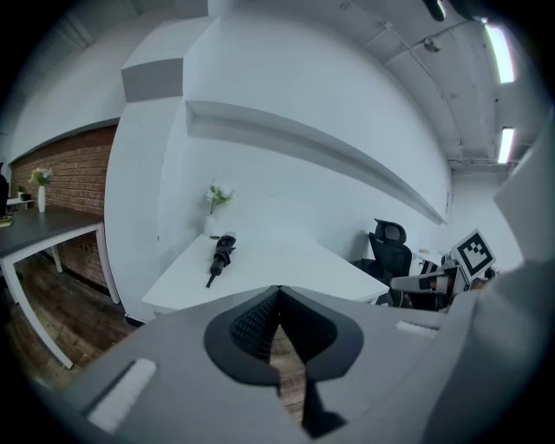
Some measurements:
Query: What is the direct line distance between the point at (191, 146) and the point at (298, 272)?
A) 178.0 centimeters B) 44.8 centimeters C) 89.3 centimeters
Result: C
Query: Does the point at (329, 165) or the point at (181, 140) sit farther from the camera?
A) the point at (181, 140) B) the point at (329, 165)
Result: B
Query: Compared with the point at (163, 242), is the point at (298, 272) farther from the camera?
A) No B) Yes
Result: A
